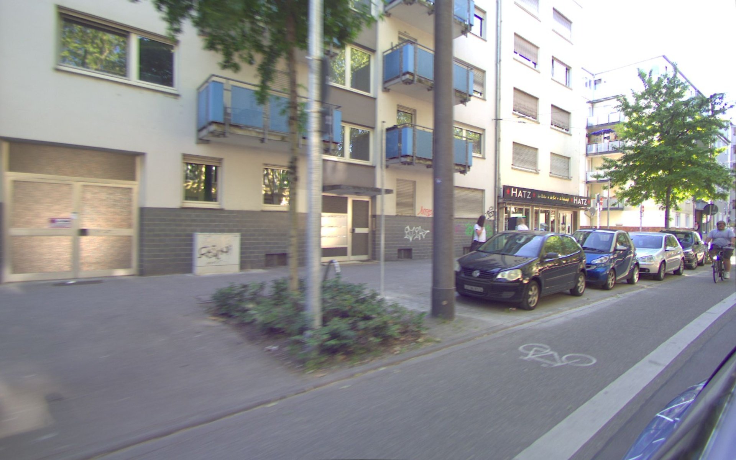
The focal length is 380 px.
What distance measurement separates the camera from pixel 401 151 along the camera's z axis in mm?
13154

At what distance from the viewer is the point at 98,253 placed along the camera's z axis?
9099mm

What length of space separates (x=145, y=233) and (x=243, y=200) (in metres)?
2.61

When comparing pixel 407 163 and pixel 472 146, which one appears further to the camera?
pixel 472 146

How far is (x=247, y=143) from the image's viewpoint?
1080 centimetres

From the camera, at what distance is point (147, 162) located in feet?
30.7

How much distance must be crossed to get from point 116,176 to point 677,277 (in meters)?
16.7

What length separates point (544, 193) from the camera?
20.5 meters

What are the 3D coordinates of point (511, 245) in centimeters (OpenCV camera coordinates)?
(363, 48, 931)

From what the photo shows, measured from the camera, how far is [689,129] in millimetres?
20324

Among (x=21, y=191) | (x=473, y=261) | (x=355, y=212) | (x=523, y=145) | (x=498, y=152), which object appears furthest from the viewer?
(x=523, y=145)

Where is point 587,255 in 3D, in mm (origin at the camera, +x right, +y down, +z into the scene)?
(5252, 669, 8886)

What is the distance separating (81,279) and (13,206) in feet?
6.53

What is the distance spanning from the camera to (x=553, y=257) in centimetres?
785

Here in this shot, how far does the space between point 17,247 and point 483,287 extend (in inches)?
385

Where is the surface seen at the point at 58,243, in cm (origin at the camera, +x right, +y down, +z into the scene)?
(-692, 39, 862)

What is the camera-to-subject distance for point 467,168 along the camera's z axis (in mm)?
15096

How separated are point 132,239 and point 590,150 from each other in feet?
140

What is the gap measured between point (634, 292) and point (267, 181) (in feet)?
38.9

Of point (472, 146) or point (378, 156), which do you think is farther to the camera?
point (472, 146)

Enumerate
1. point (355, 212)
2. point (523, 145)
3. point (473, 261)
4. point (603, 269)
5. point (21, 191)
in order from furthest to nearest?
point (523, 145)
point (355, 212)
point (603, 269)
point (21, 191)
point (473, 261)

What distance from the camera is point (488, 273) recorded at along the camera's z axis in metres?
7.29

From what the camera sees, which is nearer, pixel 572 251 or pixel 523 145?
pixel 572 251
